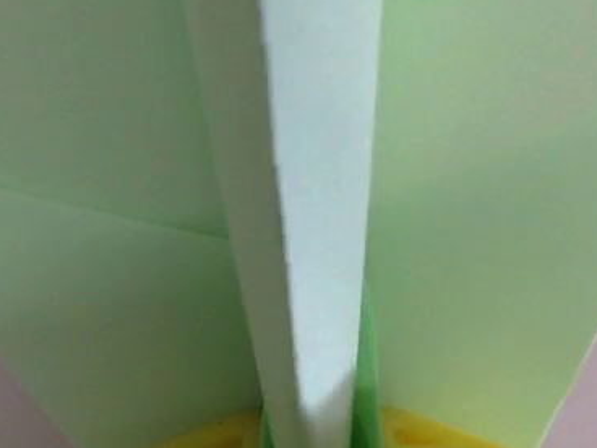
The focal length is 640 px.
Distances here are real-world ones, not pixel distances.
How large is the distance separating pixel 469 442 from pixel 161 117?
0.055 metres

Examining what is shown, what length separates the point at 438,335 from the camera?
94mm

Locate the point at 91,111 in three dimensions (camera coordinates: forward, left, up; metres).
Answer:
(0.077, 0.025, 0.014)

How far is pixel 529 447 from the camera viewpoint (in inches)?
4.09

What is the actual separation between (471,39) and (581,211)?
0.032m

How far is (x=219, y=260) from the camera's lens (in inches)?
3.36

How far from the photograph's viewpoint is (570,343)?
0.328 ft

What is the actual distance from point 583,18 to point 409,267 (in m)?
0.042

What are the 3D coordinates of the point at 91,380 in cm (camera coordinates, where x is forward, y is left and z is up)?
(8.7, 2.8, -2.1)

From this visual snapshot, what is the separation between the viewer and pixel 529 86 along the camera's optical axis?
0.086 meters

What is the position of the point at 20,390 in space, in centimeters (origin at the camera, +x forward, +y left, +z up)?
(8.6, 3.7, -2.2)

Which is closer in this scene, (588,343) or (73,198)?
(73,198)

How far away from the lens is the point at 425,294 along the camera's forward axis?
9.2 cm

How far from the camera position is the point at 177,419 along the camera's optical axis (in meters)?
0.091

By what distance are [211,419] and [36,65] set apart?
53 mm

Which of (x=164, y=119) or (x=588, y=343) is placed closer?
(x=164, y=119)

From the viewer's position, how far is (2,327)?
82 mm

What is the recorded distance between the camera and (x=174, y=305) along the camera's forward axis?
8.6cm

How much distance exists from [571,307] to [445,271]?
0.91 inches
